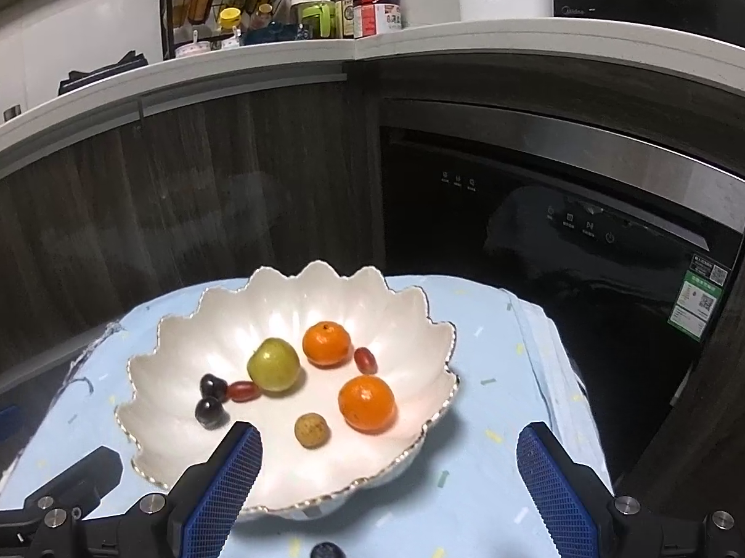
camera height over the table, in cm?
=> about 25.3 centimeters
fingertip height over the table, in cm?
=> about 14.7 centimeters
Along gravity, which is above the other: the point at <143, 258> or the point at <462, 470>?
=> the point at <143, 258>
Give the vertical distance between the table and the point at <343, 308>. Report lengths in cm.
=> about 2.9 centimeters
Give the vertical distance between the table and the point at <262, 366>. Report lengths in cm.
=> about 4.0 centimeters
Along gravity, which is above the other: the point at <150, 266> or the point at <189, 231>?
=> the point at <189, 231>
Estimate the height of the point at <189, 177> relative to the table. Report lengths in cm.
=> about 14.4 centimeters
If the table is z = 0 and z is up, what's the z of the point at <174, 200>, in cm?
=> about 11.6 centimeters
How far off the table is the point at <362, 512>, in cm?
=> about 0.0 centimeters
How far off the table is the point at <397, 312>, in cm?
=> about 4.3 centimeters
